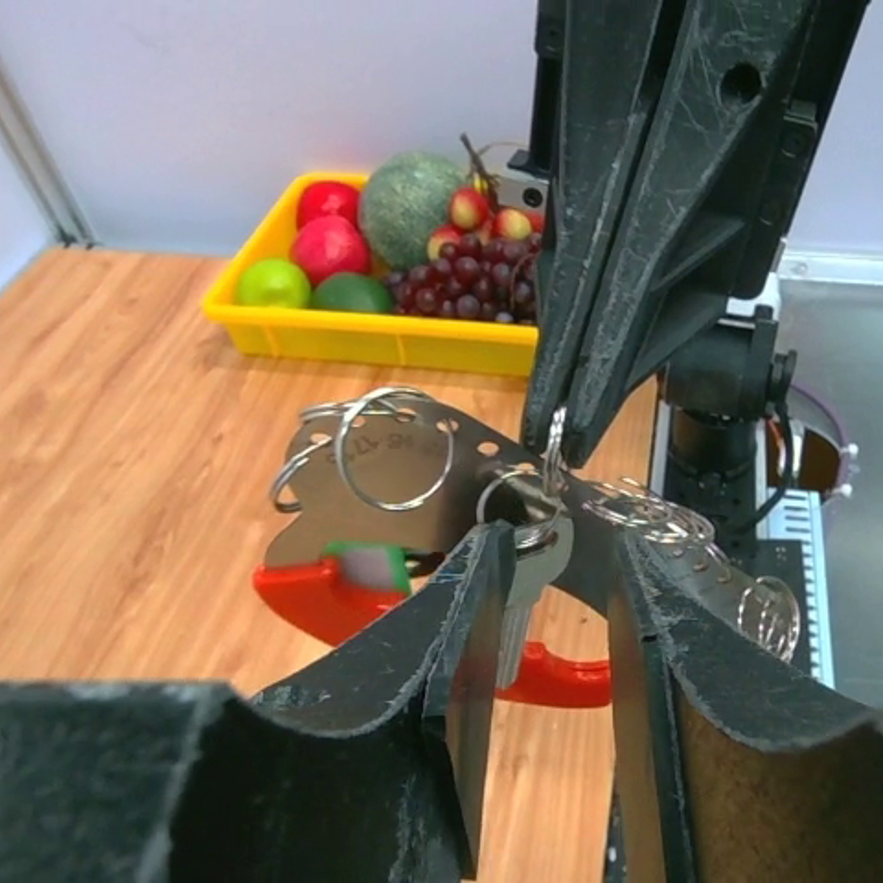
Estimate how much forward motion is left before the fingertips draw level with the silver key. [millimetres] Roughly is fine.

7

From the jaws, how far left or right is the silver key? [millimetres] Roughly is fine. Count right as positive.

-2

